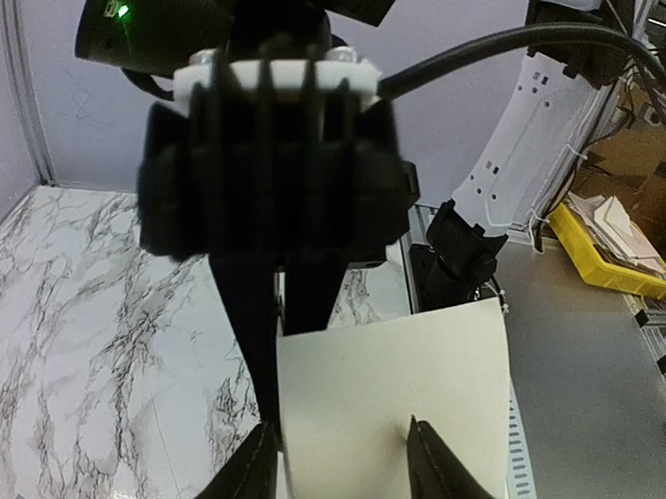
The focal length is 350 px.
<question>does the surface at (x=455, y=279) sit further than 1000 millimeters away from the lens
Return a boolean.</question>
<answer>false</answer>
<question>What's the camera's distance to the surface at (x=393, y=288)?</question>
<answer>47.6 centimeters</answer>
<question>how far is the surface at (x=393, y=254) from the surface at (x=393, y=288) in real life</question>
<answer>6.8 centimeters</answer>
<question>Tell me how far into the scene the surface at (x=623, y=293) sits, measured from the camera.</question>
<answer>56.8 centimeters</answer>
